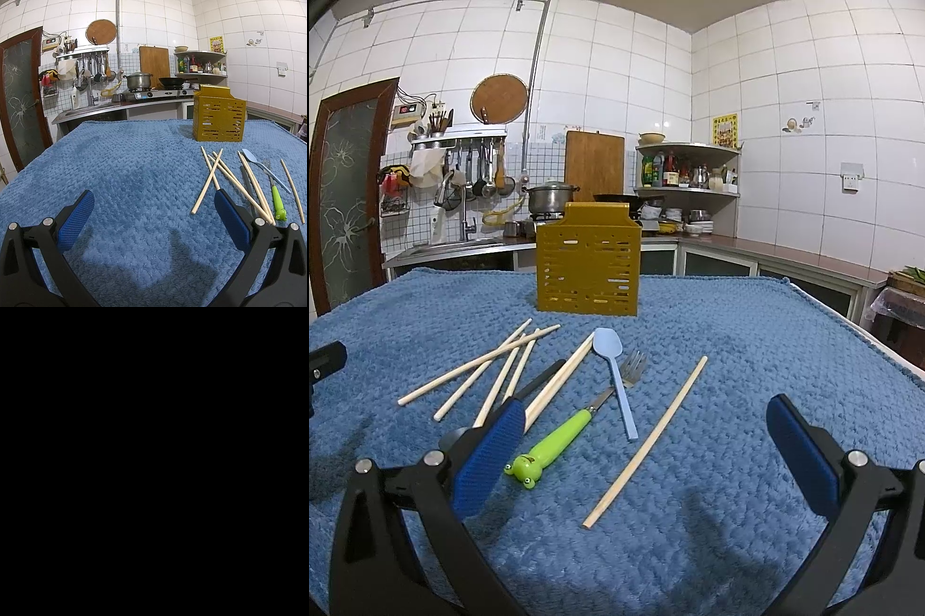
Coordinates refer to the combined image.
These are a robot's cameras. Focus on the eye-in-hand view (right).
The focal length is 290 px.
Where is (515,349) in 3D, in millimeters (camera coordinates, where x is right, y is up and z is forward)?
(-113, -46, 307)

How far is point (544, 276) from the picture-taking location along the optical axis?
41.8 centimetres

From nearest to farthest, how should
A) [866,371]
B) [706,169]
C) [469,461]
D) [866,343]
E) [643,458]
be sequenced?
[469,461], [643,458], [866,371], [866,343], [706,169]

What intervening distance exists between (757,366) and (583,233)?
28.1cm

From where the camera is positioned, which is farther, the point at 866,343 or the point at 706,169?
the point at 706,169

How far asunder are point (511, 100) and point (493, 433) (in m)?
1.959

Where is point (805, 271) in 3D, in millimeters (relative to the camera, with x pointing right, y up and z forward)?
(721, 145, 951)

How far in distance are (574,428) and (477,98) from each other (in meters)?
1.935

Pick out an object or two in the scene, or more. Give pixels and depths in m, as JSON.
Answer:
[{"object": "blue fleece cloth", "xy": [762, 360], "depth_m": 0.303}, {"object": "light blue plastic spoon", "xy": [614, 373], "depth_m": 0.267}, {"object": "gold slotted utensil holder", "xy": [588, 265], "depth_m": 0.408}, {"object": "green frog-shaped handle", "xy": [549, 448], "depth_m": 0.173}]

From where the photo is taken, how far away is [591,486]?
0.154m

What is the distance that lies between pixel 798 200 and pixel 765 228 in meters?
0.318

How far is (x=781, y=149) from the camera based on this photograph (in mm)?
1431

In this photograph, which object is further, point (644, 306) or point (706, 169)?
point (706, 169)

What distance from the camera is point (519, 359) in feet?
0.981

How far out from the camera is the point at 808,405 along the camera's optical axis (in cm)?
21.6

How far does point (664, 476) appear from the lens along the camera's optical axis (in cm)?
16.3

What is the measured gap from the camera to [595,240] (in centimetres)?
39.6

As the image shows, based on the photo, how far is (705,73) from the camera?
1.752m
